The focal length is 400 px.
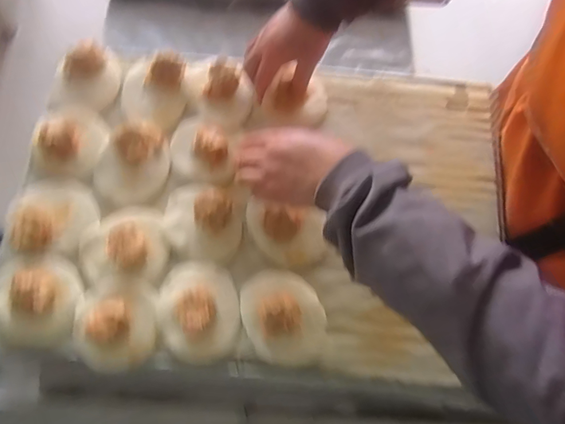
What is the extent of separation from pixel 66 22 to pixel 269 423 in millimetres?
1912

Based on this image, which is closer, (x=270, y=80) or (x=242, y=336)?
(x=242, y=336)

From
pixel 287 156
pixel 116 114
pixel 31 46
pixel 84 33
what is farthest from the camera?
pixel 84 33

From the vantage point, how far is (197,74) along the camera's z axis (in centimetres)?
54.8

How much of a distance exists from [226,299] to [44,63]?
175.8cm

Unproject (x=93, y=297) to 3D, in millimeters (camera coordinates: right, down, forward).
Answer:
(-215, 97, 458)

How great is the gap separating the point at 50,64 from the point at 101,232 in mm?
1646

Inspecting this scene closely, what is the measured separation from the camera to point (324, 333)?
0.460 metres

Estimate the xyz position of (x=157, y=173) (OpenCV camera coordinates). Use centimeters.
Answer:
(-15.8, -4.9, 50.7)

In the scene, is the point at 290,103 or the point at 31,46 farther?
the point at 31,46

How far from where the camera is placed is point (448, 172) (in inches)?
20.49

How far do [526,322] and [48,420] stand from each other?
18.66 inches

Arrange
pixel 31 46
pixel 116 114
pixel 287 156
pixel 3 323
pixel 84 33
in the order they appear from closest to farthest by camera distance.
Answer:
1. pixel 287 156
2. pixel 3 323
3. pixel 116 114
4. pixel 31 46
5. pixel 84 33

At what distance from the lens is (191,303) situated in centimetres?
43.8

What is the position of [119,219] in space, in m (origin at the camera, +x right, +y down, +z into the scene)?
(-0.198, 0.009, 0.487)

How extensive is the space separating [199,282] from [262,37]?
0.300 meters

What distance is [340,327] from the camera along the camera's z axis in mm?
464

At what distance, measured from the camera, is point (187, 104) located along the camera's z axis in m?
0.534

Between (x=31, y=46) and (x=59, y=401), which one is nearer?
(x=59, y=401)

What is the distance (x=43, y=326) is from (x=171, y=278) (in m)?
0.145

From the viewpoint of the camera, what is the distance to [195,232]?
47.1 cm

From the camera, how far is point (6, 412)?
440 mm

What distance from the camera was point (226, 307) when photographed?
455 millimetres
